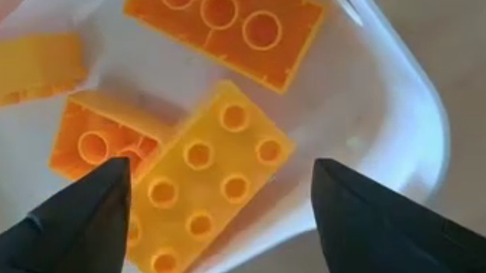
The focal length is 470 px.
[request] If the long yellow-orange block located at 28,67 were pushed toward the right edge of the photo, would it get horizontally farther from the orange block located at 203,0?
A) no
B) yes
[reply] A) no
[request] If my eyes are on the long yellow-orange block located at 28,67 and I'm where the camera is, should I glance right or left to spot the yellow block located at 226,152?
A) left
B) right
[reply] B) right
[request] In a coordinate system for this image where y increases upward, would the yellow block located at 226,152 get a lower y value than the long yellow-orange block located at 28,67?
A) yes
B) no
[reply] A) yes
